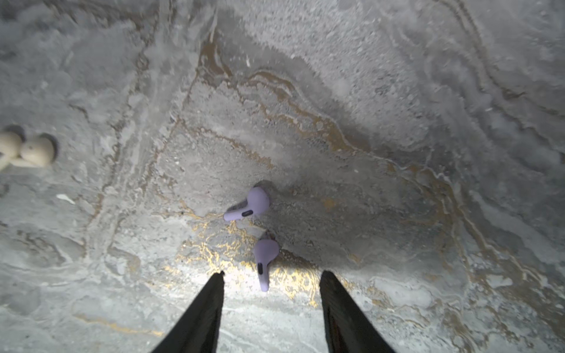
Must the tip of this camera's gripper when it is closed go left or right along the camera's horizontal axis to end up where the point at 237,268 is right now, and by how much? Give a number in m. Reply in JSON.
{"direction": "left", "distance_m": 0.023}

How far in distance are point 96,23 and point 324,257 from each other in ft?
0.74

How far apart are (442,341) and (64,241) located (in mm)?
271

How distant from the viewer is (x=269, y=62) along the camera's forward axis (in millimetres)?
137

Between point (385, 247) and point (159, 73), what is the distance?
19.3 cm

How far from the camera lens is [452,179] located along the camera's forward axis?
0.13m

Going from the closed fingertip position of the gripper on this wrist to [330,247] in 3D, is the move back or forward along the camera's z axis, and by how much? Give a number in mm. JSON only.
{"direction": "forward", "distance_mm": 41}

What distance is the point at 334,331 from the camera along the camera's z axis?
0.272ft

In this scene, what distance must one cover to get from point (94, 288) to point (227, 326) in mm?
99

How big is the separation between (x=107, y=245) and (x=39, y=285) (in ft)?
0.19

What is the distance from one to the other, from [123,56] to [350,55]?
0.16 meters

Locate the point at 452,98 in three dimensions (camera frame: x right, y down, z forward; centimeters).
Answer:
(12.1, -4.6, 13.2)

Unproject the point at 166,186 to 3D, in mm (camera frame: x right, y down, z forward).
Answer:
(-74, 10, 139)

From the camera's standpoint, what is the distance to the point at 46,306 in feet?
0.47

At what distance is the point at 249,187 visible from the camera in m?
0.14

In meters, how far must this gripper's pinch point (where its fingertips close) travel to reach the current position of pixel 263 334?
0.07

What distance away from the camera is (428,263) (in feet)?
0.43

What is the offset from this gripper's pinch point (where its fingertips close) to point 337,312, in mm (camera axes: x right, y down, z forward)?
(26, 0, -19)

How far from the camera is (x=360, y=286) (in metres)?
0.13

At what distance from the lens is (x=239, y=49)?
5.42 inches

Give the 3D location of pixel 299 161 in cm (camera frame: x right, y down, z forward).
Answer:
(1.9, -0.6, 13.6)

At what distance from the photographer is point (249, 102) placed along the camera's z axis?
137mm
